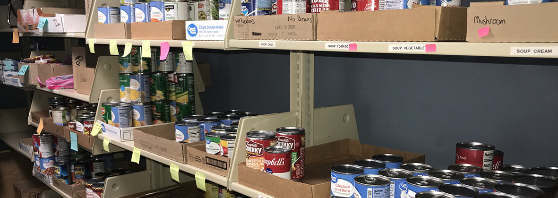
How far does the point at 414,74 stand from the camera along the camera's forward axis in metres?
2.03

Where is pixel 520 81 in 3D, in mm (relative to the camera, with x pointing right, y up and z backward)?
(874, 62, -1703)

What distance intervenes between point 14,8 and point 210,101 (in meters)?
1.80

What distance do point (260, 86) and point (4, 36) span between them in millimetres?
2916

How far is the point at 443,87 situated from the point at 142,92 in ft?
4.90

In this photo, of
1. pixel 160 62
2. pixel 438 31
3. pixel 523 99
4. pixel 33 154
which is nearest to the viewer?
pixel 438 31

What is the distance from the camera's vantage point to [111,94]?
2.76 m

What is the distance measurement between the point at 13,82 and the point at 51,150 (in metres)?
0.64

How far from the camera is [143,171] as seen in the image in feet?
9.40

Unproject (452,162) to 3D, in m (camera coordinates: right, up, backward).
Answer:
(0.73, -0.27, -1.98)

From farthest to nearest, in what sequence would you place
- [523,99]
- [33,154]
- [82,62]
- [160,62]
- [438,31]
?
1. [33,154]
2. [82,62]
3. [160,62]
4. [523,99]
5. [438,31]

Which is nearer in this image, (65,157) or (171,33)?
(171,33)

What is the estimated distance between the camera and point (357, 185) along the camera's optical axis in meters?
1.29

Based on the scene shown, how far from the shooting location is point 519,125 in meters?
1.73

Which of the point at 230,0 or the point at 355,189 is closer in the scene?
the point at 355,189

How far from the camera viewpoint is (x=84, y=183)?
3221 mm

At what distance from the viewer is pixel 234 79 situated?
3.07m

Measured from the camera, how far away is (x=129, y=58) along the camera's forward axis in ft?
8.17

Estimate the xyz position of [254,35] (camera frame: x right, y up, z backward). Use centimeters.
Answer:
(-9, 23, -165)

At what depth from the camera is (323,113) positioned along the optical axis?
200cm

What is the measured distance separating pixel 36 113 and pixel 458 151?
3.23 metres

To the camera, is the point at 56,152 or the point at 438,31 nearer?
the point at 438,31

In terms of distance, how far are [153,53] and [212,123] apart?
722 mm
